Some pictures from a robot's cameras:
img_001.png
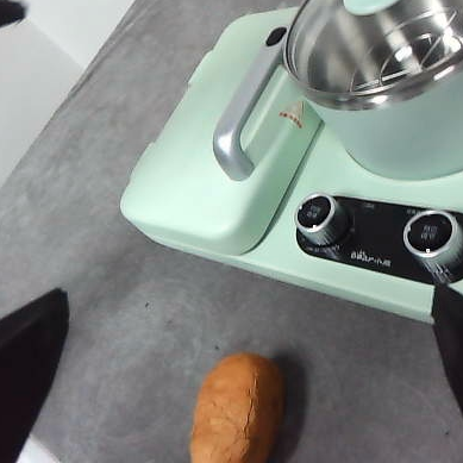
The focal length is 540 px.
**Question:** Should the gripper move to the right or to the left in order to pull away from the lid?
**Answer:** left

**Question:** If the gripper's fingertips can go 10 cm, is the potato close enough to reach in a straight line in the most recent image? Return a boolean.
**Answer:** false

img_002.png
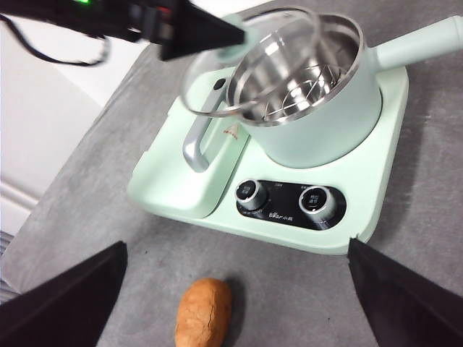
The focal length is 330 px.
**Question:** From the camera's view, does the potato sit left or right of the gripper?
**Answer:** left

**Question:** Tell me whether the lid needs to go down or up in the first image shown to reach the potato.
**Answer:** down

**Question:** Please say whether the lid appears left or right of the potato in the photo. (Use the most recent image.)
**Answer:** right

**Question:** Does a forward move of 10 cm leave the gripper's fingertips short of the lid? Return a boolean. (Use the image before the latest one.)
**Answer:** true

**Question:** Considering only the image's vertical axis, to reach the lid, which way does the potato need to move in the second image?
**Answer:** up

